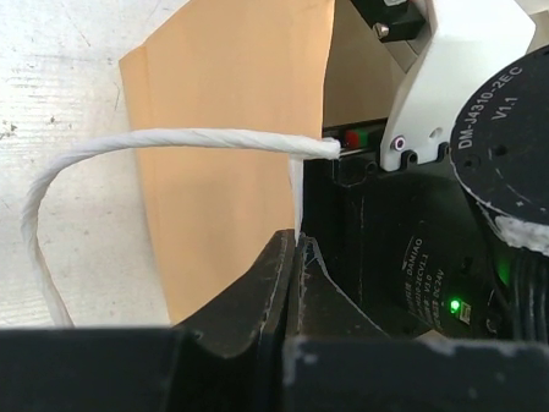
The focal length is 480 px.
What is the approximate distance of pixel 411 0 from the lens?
165 millimetres

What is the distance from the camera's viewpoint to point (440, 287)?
161mm

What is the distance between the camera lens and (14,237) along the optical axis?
327 millimetres

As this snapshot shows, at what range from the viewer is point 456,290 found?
0.155 m

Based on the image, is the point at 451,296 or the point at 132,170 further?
the point at 132,170

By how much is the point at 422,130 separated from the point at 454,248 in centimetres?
4.9

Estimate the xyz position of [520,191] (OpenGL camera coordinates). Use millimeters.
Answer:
(46, 3, -86)

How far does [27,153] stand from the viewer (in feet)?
1.071

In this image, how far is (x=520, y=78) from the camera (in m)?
0.105

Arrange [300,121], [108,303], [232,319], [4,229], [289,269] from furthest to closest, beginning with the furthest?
1. [108,303]
2. [4,229]
3. [300,121]
4. [289,269]
5. [232,319]

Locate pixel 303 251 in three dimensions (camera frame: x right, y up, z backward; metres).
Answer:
(0.008, -0.012, -0.125)

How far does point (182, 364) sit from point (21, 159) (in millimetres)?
330

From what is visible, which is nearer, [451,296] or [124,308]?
[451,296]

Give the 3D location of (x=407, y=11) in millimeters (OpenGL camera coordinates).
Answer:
(47, 69, -165)

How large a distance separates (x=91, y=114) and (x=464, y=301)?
0.285 meters

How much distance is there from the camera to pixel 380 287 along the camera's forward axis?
191 millimetres

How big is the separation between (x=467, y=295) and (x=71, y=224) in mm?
279

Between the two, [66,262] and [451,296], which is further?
[66,262]

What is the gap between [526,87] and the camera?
103 mm

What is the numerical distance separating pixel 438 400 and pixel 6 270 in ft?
1.148

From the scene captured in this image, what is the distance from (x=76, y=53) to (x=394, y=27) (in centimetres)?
25.0

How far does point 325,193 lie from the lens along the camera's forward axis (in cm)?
18.8

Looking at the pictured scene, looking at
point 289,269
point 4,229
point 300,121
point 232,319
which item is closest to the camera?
point 232,319
